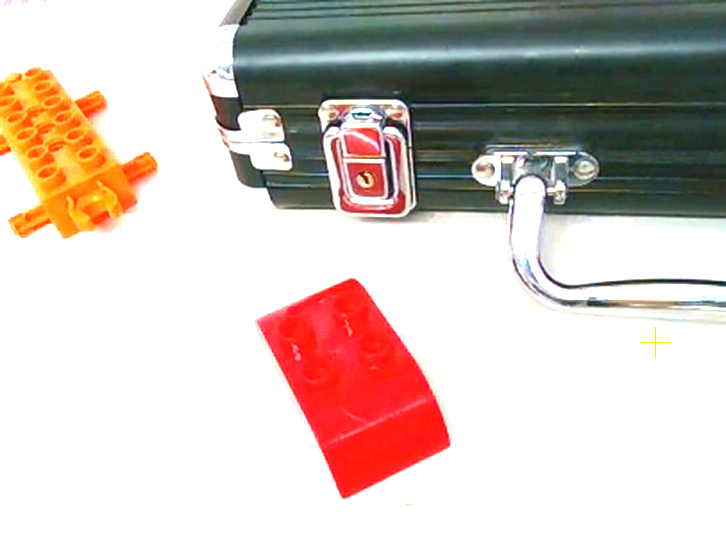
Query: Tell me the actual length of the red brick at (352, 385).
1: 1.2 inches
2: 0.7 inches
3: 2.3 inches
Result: 3
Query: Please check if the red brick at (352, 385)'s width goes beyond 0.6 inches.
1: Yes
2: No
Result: 1
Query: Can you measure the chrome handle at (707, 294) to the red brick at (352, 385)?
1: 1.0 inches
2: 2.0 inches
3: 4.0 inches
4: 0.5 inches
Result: 3
